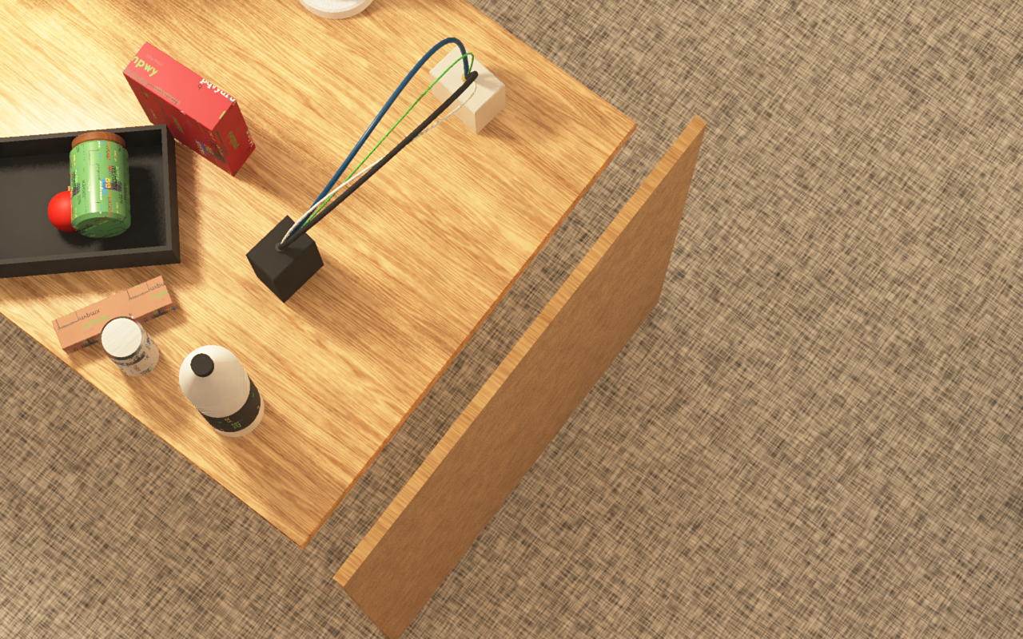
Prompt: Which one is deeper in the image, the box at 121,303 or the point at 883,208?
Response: The point at 883,208.

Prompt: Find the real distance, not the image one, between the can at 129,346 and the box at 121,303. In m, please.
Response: Around 0.12 metres.

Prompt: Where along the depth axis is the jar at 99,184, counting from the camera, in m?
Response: Around 2.87 metres.

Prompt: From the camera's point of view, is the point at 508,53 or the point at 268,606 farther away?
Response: The point at 268,606.

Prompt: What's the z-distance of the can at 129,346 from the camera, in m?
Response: Around 2.82 metres.

